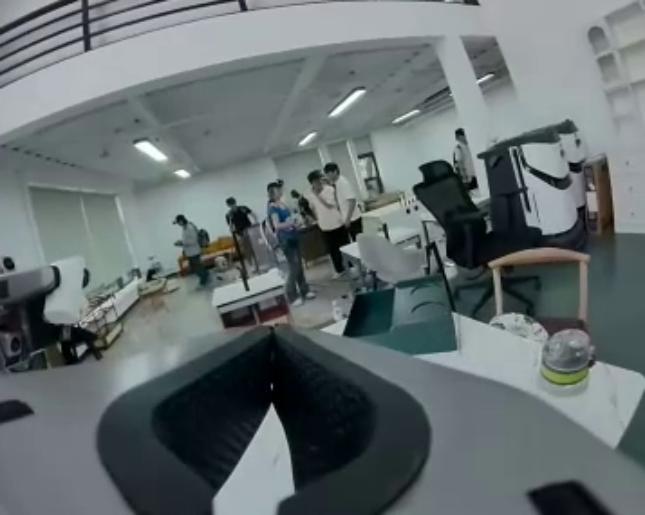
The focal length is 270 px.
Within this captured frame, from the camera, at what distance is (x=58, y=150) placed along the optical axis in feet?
8.009

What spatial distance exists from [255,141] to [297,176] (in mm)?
1112

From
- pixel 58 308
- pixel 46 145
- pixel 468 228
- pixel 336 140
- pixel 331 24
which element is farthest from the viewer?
pixel 336 140

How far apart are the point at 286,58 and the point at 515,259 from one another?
227.2 centimetres

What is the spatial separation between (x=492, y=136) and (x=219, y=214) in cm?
471.5

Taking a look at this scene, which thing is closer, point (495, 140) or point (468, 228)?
point (468, 228)

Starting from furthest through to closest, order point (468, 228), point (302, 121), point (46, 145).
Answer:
point (302, 121) > point (46, 145) > point (468, 228)

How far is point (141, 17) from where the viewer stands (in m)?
1.495

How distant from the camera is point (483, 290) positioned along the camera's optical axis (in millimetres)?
2139

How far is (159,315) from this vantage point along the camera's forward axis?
4297 mm

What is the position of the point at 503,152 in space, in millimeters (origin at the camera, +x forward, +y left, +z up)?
(2077, -1583, 809)

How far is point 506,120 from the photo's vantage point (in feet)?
15.292

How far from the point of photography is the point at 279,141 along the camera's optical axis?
490.5 centimetres

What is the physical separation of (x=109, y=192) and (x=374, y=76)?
5784mm

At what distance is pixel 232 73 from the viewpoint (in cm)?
226.9

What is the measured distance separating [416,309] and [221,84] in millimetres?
2977

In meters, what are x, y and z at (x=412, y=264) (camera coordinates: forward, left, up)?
(1.671, -0.542, -0.053)

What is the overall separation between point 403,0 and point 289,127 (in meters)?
3.010

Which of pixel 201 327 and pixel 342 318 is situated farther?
pixel 201 327

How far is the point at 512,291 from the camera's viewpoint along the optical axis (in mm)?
1741

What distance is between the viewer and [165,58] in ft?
5.044

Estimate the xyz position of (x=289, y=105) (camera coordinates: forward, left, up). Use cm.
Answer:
(366.4, 44.2, 226.9)

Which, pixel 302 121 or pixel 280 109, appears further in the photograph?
pixel 302 121
